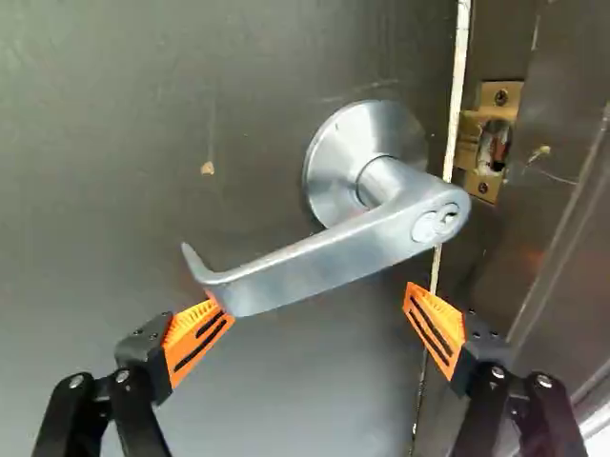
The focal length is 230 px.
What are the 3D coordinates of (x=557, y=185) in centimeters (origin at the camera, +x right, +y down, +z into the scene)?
(11.1, -2.5, 10.1)

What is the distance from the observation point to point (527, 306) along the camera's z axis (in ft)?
0.423

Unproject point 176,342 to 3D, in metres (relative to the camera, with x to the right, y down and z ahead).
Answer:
(-0.070, 0.054, 0.117)

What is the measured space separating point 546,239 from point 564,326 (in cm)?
5.1

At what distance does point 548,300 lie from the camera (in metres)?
0.124

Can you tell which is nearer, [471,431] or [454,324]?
[471,431]

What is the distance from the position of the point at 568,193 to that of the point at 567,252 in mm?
31

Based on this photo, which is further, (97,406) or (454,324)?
(454,324)

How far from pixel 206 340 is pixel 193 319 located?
21 millimetres

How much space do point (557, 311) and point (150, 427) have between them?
0.199 m

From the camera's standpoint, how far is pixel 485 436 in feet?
0.258

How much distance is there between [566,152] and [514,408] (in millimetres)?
118

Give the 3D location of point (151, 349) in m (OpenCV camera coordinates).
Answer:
(-0.076, 0.052, 0.106)

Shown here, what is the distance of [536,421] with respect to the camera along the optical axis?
89mm

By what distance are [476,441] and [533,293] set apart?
0.295 feet

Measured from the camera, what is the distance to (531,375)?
0.105 m

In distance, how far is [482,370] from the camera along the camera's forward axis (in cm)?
10.6

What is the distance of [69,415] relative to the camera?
8.2 cm

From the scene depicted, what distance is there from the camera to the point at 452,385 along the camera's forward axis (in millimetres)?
120

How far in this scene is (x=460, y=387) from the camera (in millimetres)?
114
